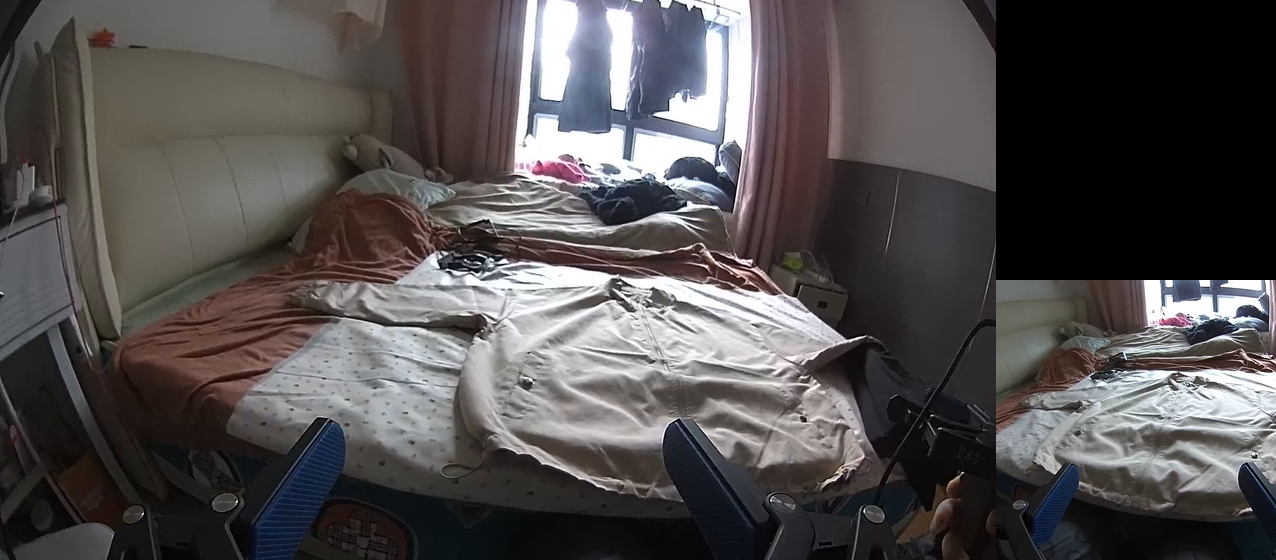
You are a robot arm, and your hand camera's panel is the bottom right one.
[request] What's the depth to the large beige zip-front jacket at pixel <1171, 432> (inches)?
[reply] Approximately 19.0 inches.
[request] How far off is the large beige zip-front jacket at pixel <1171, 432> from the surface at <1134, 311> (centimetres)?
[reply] Approximately 167.6 centimetres.
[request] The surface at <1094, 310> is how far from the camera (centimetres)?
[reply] Approximately 184.5 centimetres.
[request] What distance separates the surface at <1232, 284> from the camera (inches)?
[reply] Approximately 76.3 inches.
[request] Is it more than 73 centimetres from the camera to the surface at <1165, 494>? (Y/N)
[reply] N.
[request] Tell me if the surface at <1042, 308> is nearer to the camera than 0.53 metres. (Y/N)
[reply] N.
